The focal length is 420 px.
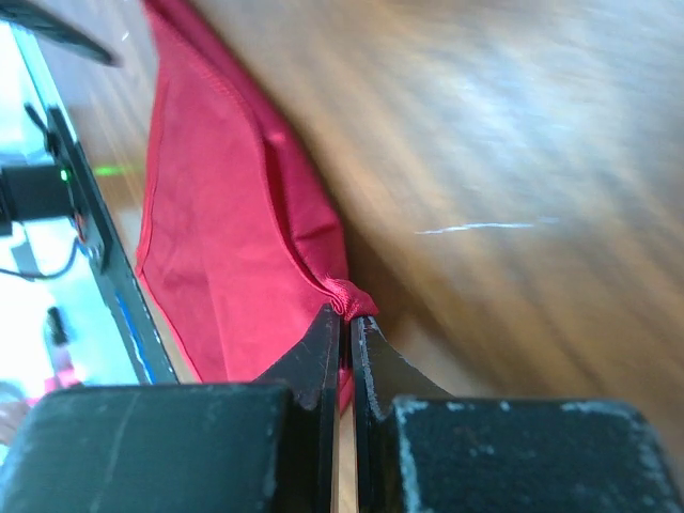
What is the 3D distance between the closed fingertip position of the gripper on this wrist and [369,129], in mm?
66

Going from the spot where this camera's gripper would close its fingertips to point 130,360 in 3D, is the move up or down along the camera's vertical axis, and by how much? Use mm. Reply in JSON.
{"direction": "down", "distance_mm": 92}

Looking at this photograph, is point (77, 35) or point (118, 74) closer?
point (77, 35)

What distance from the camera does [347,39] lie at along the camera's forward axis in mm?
149

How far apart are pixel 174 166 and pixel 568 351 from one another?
0.823 ft

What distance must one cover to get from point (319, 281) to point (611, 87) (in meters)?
0.11

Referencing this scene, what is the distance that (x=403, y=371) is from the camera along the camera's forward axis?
8.7cm

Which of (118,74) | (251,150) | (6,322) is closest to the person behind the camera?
(251,150)

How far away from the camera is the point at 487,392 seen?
0.03m

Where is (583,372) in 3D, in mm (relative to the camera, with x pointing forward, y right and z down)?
(114, 64, 30)

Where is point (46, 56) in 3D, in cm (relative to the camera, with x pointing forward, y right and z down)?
(48.2, -35.3, -24.0)

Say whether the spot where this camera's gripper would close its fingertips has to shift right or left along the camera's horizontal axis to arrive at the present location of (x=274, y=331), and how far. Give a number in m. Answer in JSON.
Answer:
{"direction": "left", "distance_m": 0.038}

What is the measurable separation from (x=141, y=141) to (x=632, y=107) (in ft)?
1.06

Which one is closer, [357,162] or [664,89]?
[664,89]

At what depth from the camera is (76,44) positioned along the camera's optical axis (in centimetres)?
14.3

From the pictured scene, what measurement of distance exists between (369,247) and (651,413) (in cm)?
10.1

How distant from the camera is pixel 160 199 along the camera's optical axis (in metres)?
0.30

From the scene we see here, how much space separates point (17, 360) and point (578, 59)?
98.70 inches

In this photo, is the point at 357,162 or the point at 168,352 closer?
the point at 357,162

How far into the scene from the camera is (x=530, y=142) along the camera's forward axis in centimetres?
11.1

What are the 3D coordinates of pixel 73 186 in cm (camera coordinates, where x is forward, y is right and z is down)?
(45.6, -30.4, -8.4)

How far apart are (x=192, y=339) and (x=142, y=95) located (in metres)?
0.18

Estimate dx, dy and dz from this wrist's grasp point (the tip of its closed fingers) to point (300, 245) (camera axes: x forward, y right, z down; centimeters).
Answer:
(1.7, -1.8, -2.5)

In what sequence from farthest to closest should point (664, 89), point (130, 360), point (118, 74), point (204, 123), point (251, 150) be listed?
point (130, 360)
point (118, 74)
point (204, 123)
point (251, 150)
point (664, 89)

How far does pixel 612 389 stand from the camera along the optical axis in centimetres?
10.9

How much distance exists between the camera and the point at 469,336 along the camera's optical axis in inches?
5.46

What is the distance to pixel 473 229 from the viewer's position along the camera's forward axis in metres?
0.13
